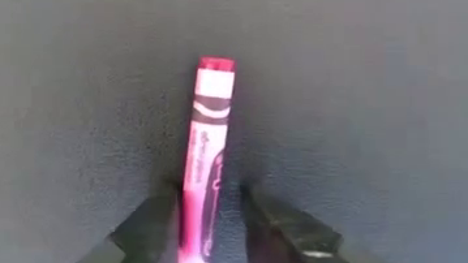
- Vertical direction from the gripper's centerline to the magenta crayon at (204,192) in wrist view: up
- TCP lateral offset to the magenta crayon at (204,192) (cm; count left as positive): 0.5
